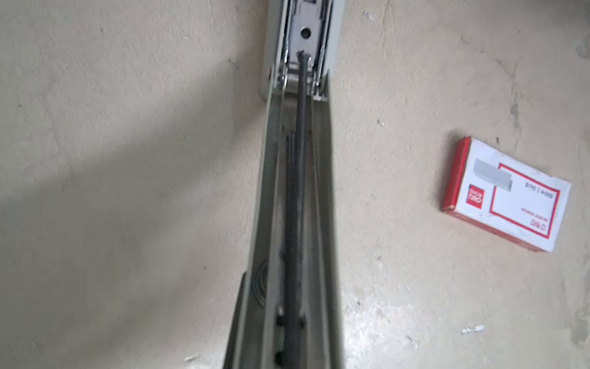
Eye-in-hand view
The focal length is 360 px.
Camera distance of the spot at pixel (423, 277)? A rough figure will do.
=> 8in
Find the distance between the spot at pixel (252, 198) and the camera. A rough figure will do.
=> 7in
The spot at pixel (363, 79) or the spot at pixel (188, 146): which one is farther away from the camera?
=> The spot at pixel (363, 79)
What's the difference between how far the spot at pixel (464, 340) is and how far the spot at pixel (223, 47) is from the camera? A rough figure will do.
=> 1in
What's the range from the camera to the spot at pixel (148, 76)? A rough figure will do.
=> 6in
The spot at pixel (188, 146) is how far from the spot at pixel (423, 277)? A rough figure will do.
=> 5in
